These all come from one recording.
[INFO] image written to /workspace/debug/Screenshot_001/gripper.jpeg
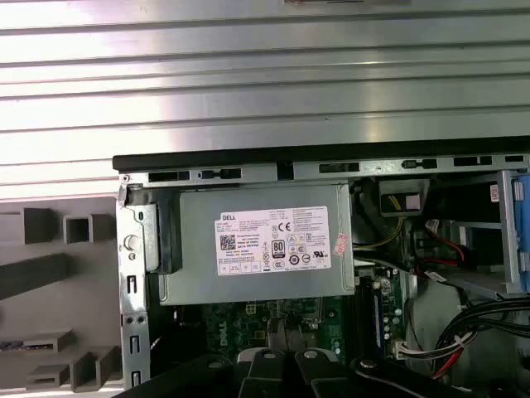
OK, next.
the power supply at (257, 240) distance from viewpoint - 22.4 cm
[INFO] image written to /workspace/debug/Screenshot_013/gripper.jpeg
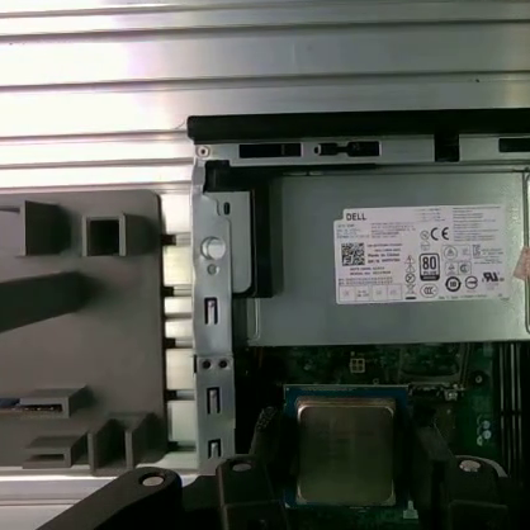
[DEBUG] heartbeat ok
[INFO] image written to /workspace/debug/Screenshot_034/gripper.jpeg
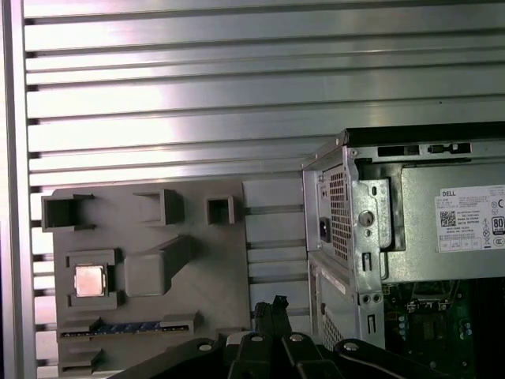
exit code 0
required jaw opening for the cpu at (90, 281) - 3.4 cm
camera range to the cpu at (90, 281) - 34.1 cm
